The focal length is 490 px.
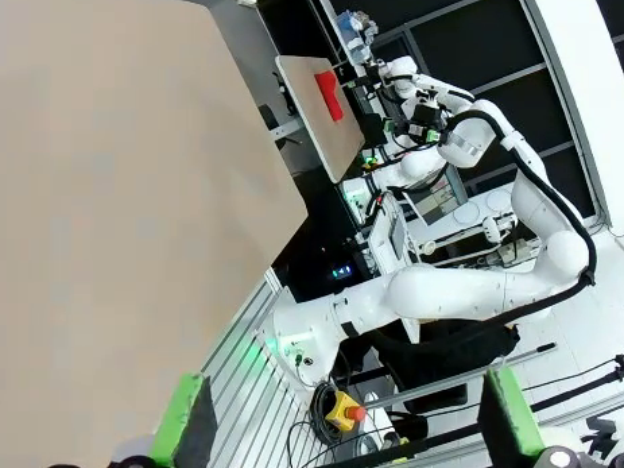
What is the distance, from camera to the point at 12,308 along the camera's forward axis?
0.393 metres

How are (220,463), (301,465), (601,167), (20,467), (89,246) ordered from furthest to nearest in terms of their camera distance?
(601,167) > (301,465) > (220,463) > (89,246) > (20,467)

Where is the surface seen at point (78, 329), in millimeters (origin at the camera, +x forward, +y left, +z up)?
(461, 242, -97)

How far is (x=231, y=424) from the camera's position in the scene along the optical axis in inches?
33.67

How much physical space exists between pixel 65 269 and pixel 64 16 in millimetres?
378

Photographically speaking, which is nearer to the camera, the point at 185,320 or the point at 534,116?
the point at 185,320

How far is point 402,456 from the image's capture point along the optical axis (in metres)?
0.764

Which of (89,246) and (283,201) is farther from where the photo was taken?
(283,201)

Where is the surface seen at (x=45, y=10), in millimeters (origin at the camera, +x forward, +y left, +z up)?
(555, 372, 306)

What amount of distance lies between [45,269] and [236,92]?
0.747 m

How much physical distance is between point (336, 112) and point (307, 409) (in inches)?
68.08

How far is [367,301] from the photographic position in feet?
3.461

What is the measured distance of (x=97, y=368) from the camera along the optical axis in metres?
0.463

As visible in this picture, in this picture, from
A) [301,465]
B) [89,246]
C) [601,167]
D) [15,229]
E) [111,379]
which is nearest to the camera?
[15,229]

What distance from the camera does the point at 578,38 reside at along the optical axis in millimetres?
3933

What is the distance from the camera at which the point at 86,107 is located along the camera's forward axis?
0.591 meters

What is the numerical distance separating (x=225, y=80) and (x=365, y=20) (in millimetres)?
3451

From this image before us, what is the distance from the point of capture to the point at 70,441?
39.3 centimetres

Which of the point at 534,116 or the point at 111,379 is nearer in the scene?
the point at 111,379

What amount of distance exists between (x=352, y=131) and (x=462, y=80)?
247.4 centimetres

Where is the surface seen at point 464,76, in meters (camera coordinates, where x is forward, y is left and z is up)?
(4.571, -1.505, 1.594)

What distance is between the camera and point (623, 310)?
130.97 inches

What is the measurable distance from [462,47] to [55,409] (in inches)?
191.20
